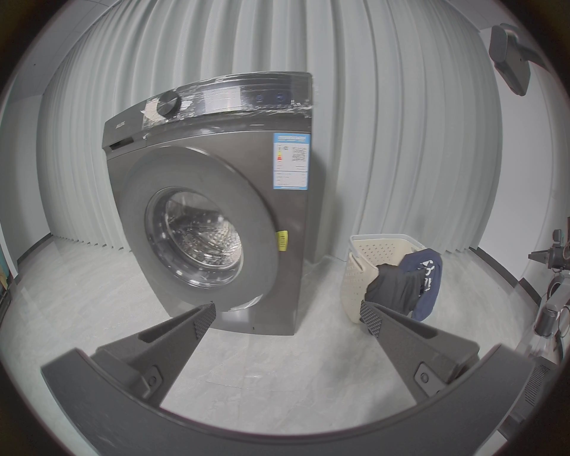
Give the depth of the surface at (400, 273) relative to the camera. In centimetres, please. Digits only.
43.5

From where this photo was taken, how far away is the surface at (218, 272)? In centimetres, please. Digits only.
45.6

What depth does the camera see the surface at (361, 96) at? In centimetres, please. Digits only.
61.4

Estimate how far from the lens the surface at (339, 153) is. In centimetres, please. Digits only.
79.0

